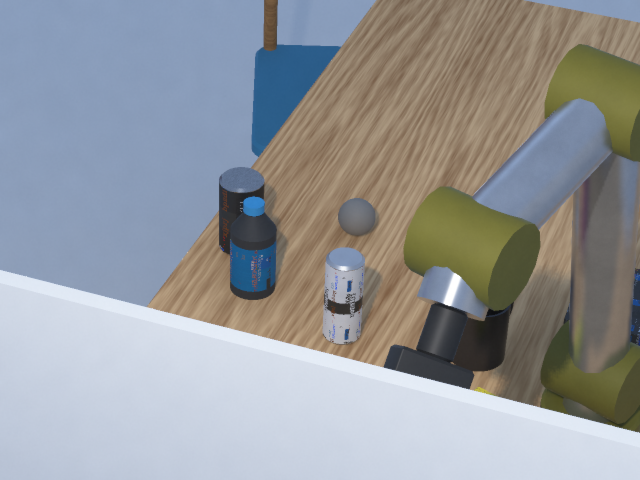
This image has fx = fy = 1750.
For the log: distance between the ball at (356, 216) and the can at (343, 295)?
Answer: roughly 0.26 m
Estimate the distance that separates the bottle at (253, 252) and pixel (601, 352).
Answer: roughly 0.54 m
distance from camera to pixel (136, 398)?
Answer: roughly 1.81 m
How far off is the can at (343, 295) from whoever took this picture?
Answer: roughly 2.37 m
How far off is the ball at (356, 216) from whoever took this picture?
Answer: roughly 2.61 m
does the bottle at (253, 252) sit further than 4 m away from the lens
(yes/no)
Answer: no
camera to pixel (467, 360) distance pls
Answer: roughly 2.38 m
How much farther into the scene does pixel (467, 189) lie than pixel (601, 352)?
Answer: roughly 0.59 m
